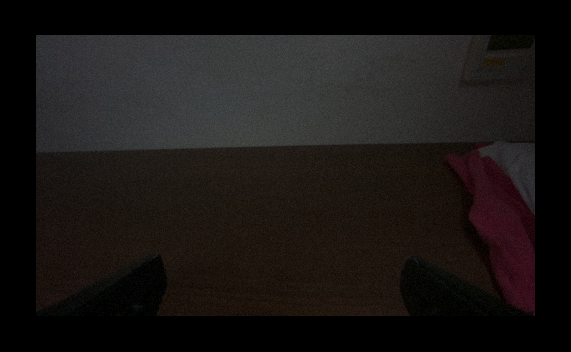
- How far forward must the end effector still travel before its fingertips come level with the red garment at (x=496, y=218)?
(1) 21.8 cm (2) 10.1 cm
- 1
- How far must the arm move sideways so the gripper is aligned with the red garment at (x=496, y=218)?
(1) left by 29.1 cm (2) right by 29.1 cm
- 2
